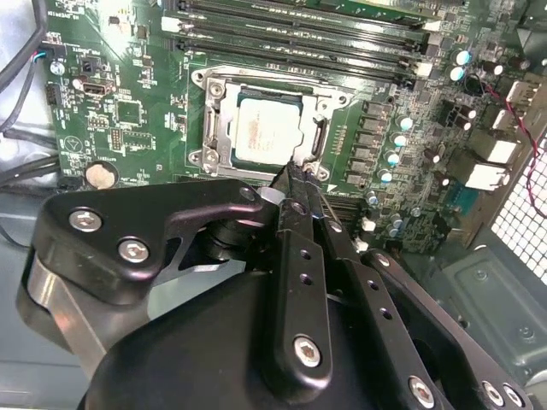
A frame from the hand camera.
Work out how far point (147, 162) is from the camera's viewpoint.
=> About 243 mm from the camera.
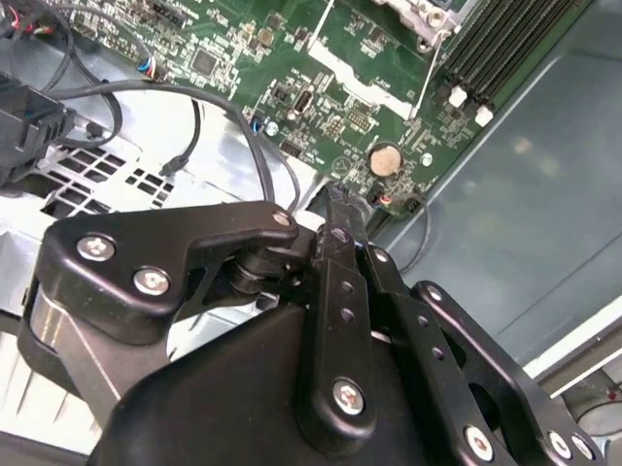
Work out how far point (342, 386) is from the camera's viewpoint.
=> About 64 mm from the camera.
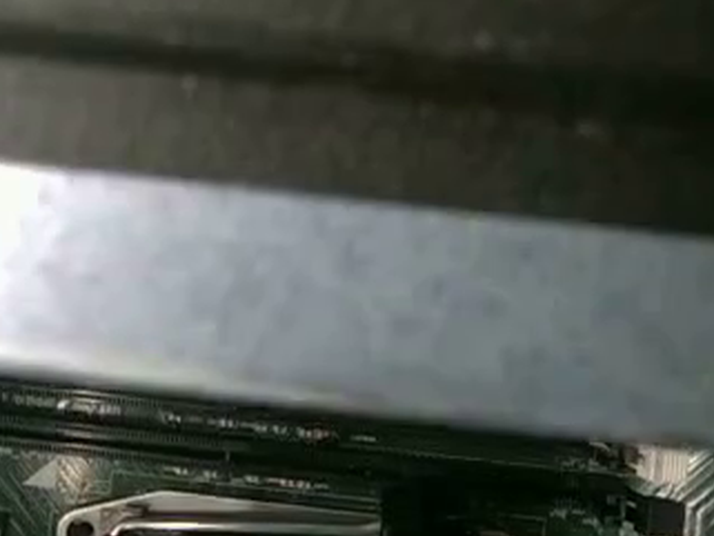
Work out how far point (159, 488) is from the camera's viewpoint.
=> About 177 mm from the camera.
